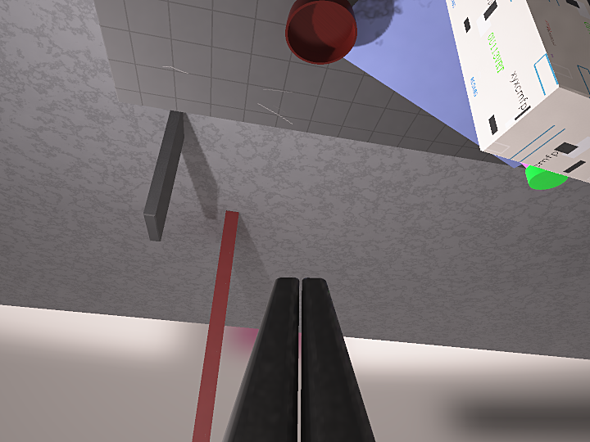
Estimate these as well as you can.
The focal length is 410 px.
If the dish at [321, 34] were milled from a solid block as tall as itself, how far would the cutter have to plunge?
roughly 0.6 inches

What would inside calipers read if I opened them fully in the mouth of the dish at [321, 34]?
roughly 2.7 inches

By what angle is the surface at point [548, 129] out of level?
roughly 0°

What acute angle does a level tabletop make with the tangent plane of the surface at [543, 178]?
roughly 0°

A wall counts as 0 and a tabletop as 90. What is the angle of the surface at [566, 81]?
roughly 0°

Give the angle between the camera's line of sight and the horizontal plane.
roughly 30°

